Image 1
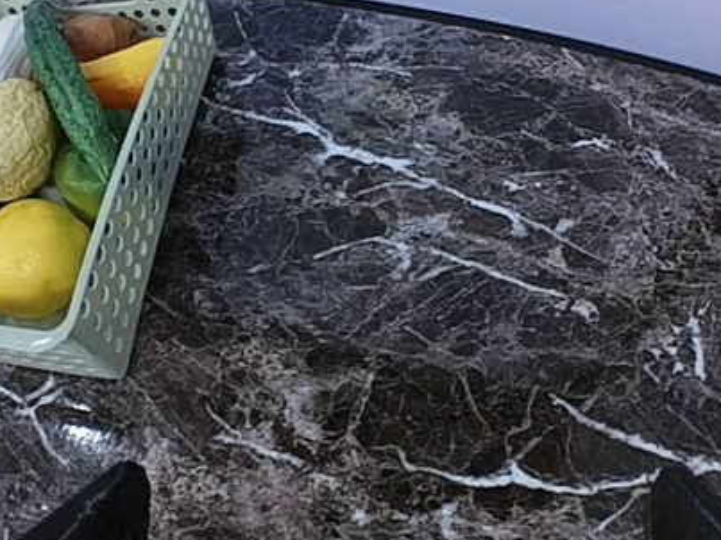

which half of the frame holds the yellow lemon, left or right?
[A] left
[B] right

[A]

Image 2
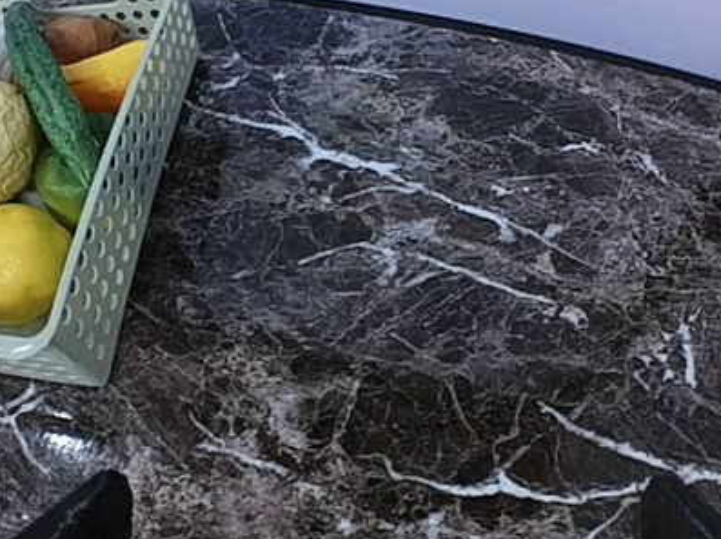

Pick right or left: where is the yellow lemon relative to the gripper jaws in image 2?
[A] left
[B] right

[A]

